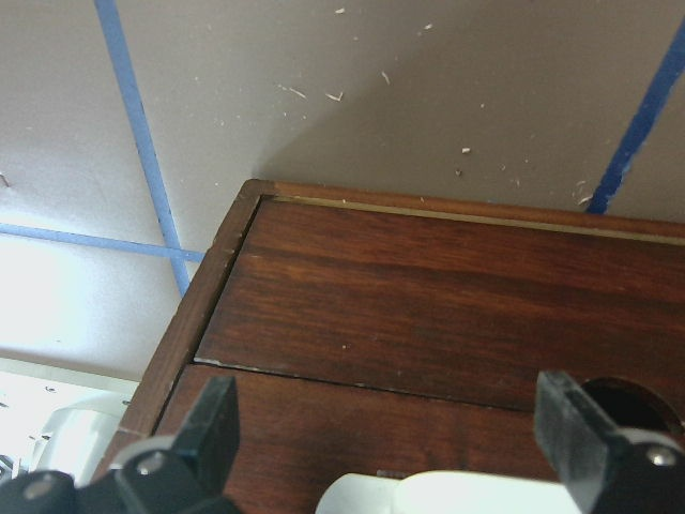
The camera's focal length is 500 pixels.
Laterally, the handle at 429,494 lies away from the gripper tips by 1.4 centimetres right.
